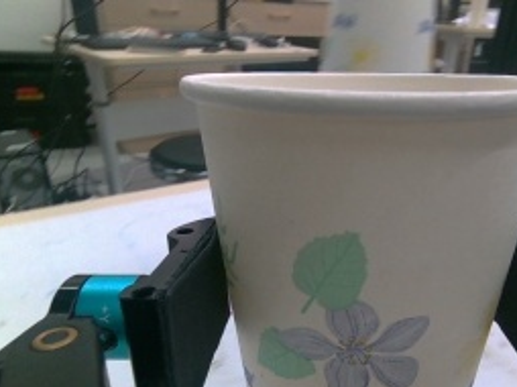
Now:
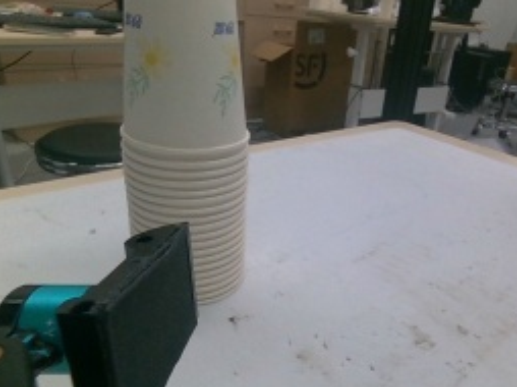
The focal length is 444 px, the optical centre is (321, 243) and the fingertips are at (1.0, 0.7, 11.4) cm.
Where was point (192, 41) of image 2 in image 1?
[398, 40]
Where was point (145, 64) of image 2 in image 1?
[353, 62]
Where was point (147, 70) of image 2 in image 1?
[355, 67]
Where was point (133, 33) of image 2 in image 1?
[345, 33]
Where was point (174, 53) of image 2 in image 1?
[381, 51]
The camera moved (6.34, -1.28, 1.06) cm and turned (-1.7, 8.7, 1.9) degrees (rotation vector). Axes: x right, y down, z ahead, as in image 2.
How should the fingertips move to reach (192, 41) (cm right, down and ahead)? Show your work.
Match in image 1: (398, 40)
Lens distortion: small
With the camera's turn undone = (398, 40) rotated by (1.7, -8.7, -1.9) degrees = (323, 25)
Disparity in x = 323 − 192 = 131 px
Pixels from centre = 323 − 321 = 2 px
Depth = (focal length × move right − pixels from centre × move ahead) / disparity = (444 × 6.34 − 2 × 1.06) / 131 = (2814.96 − 2.12) / 131 = 2812.84 / 131 = 21.5 cm
Right of the camera = (x − centre x) × depth / focal length = (192 − 321) × 21.5 / 444 = -6.2 cm
Down from the camera = (y − centre y) × depth / focal length = (41 − 243) × 21.5 / 444 = -9.8 cm
Offset = (right, down, depth) − fingertips = (-6.2, -9.8, 21.5) − (1.0, 0.7, 11.4) = (-7.2, -10.5, 10.1) cm
Between the fingers? no
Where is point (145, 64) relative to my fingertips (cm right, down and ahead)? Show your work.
Match in image 1: (353, 62)
Lens distortion: small
With the camera's turn undone = (353, 62) rotated by (1.7, -8.7, -1.9) degrees = (279, 46)
Disparity in x = 279 − 145 = 134 px
Pixels from centre = 279 − 321 = -42 px
Depth = (focal length × move right − pixels from centre × move ahead) / disparity = (444 × 6.34 − (-42) × 1.06) / 134 = (2814.96 − (-44.52)) / 134 = 2859.48 / 134 = 21.3 cm
Right of the camera = (x − centre x) × depth / focal length = (145 − 321) × 21.3 / 444 = -8.4 cm
Down from the camera = (y − centre y) × depth / focal length = (64 − 243) × 21.3 / 444 = -8.6 cm
Offset = (right, down, depth) − fingertips = (-8.4, -8.6, 21.3) − (1.0, 0.7, 11.4) = (-9.4, -9.3, 9.9) cm
Between the fingers? no
